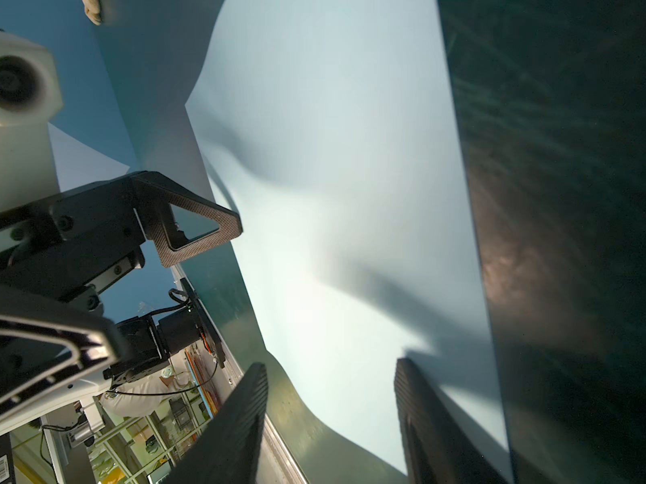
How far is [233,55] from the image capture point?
110 millimetres

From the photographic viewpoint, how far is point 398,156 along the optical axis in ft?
0.224

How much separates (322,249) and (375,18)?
0.071 meters

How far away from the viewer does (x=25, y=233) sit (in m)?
0.136

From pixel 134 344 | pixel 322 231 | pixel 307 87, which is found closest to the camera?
pixel 307 87

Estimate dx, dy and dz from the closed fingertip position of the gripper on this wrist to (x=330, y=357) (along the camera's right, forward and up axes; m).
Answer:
(0.003, 0.040, -0.006)

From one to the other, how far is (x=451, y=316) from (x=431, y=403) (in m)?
0.026

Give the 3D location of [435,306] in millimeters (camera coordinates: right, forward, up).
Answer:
(31, 75, -16)

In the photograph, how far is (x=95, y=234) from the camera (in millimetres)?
163

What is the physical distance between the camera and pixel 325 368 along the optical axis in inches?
5.71

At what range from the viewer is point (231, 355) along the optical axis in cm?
37.0

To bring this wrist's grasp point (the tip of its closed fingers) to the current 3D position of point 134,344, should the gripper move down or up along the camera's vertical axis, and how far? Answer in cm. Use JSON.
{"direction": "down", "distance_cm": 10.7}

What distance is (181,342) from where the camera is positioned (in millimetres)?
481

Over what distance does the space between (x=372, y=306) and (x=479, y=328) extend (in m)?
0.036

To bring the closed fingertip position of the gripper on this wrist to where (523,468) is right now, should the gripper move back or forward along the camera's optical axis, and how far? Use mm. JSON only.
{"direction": "back", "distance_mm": 26}

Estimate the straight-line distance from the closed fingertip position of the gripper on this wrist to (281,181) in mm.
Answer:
76

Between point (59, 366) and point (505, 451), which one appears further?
point (59, 366)

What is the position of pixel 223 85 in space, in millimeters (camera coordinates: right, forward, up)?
(-48, 127, 70)

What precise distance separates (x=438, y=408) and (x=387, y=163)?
0.065m

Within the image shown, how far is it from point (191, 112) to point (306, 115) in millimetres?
136

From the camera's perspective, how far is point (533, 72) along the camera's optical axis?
4.4 cm

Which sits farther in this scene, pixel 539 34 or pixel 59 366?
pixel 59 366

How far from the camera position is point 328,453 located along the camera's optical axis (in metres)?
0.185

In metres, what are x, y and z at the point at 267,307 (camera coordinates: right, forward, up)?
(-0.037, 0.188, -0.042)

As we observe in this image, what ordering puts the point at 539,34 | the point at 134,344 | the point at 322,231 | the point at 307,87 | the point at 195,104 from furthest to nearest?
the point at 134,344 > the point at 195,104 > the point at 322,231 > the point at 307,87 > the point at 539,34

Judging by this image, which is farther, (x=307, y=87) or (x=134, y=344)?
(x=134, y=344)

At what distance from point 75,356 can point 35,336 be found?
1.3cm
